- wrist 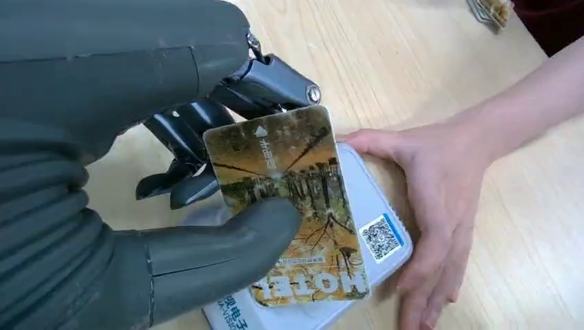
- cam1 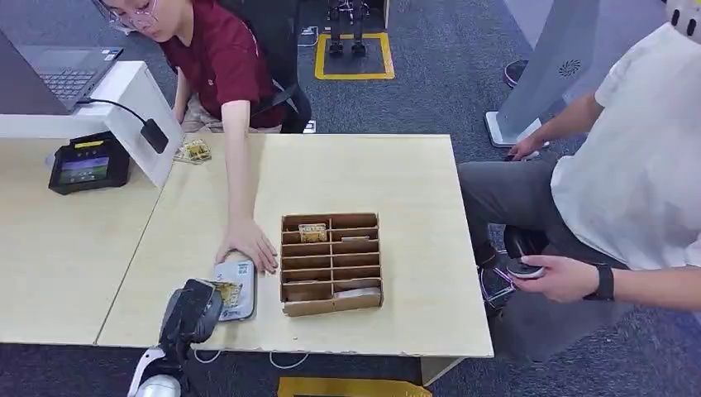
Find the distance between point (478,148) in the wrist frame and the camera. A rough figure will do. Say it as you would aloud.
Twenty-three centimetres
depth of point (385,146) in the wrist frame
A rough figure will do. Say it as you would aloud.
Twenty-four centimetres
